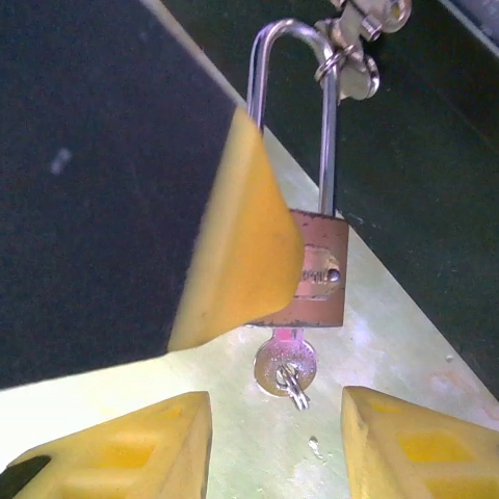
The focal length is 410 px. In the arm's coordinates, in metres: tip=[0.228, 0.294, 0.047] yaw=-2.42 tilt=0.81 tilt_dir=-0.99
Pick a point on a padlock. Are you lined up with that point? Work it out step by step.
Padlock: at (315, 269)
Where the gripper would land if lowered vertically: (260, 408)
Gap right in the picture ≈ 0.007 m
Gap up in the picture ≈ 0.028 m
Picture right, in the arm's axes = (cos(yaw), sin(yaw)) = (cos(-2.42), sin(-2.42)) = (-0.751, -0.661)
Picture up, in the arm's axes = (-sin(yaw), cos(yaw)) = (0.661, -0.751)
Move = gap right · picture right + gap up · picture up = 0.007 · (-0.751, -0.661) + 0.028 · (0.661, -0.751) = (0.013, -0.026) m
Target = tip + move = (0.228, 0.294) + (0.013, -0.026) = (0.241, 0.268) m
Length of the move = √(0.013² + (-0.026)²) = 0.029 m
Lined up (within 0.02 m)? 0.029 ≥ 0.02, so no
